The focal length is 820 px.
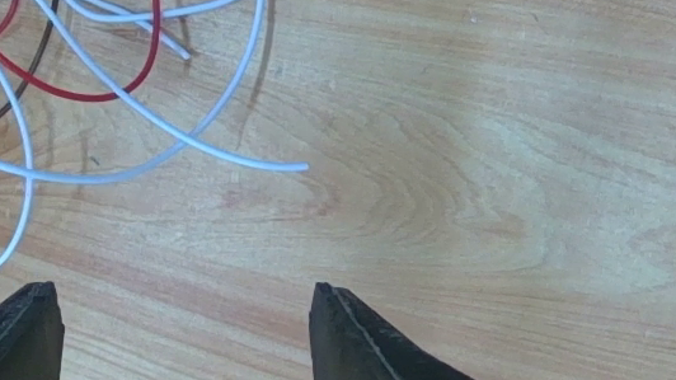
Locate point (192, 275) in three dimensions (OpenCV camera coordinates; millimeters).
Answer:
(-44, 26, 245)

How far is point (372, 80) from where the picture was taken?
0.743 feet

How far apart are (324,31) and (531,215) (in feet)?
0.241

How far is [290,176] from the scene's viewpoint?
23.5 cm

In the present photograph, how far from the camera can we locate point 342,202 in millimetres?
235

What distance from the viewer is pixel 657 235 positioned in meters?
0.227

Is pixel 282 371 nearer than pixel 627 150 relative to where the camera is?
No

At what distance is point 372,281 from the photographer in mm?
239

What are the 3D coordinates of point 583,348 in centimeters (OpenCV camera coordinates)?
(6.5, 4.3, 23.5)

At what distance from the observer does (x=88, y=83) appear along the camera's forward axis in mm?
236

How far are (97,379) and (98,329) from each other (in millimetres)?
18

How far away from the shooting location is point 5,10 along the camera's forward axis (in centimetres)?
23.4

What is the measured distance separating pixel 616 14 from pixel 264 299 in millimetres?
120

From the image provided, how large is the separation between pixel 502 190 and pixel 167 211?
0.311ft

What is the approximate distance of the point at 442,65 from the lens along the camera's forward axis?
0.224 m

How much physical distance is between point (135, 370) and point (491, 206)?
0.393 feet

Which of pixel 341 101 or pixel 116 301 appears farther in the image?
pixel 116 301

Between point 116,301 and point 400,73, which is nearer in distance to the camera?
point 400,73

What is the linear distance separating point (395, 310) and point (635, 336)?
62 mm

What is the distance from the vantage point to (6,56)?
0.238 metres

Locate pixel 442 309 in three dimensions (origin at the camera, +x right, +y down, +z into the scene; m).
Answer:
(0.028, 0.034, 0.238)
